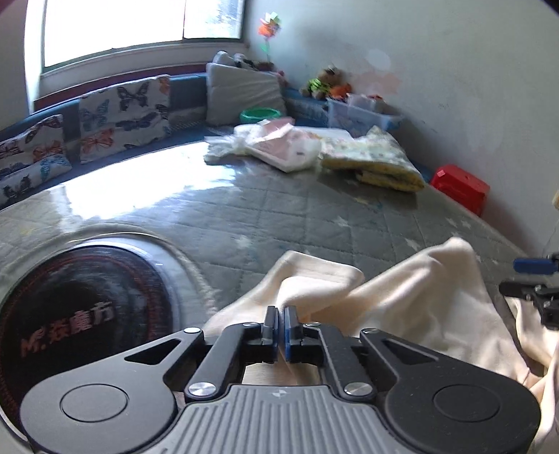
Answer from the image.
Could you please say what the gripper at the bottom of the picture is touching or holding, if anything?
The gripper appears to be touching a cream-coloured cloth.
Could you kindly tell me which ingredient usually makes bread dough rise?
Yeast
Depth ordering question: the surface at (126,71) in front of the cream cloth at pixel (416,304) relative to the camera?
No.
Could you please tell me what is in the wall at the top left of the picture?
A window
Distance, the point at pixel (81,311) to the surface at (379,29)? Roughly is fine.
About 195 cm.
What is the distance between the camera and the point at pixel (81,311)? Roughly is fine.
About 19 cm.
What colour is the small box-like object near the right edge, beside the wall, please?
Red
